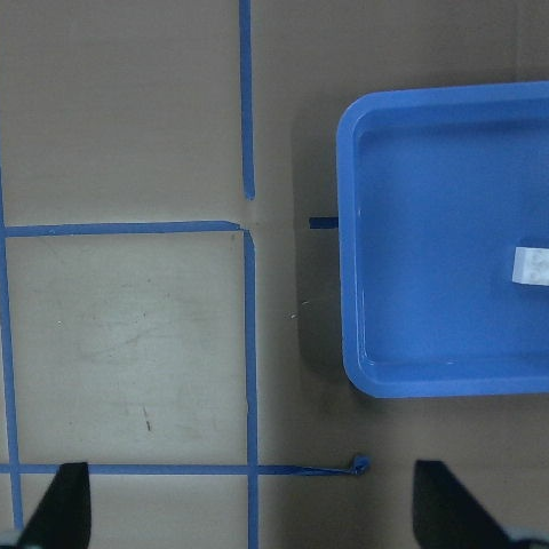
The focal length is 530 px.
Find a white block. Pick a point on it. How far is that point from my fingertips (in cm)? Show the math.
Where the fingertips would meet: pixel (254, 466), depth ~ 16.0 cm
White block: pixel (536, 265), depth ~ 46.5 cm
Ahead = object depth - fingertip depth = 46.5 - 16.0 = 30.5 cm
Right of the fingertips ~ 27.2 cm
Down from the fingertips ~ -6.7 cm
Distance = sqrt(ahead**2 + right**2 + down**2) = sqrt(30.5**2 + 27.2**2 + (-6.7)**2) = 41.4 cm
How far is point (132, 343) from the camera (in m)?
0.518
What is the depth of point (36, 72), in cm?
49.8
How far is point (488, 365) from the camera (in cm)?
48.7
